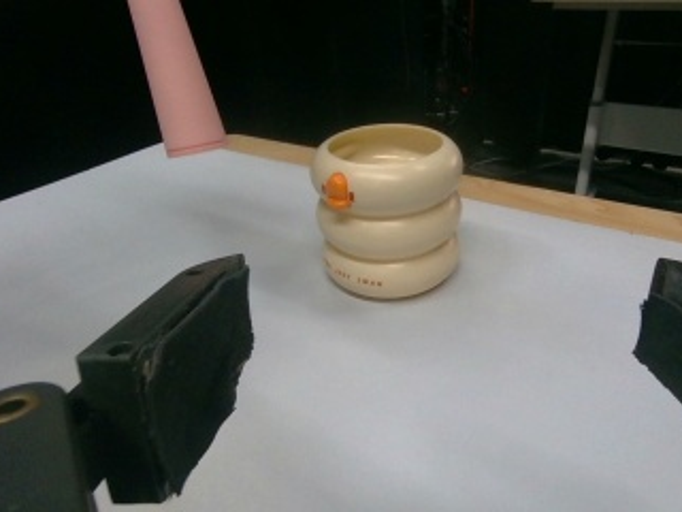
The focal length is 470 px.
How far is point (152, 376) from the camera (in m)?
0.063
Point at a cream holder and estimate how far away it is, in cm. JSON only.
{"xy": [406, 199], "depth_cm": 28.2}
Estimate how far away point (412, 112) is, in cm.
172.3
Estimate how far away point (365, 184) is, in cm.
27.6
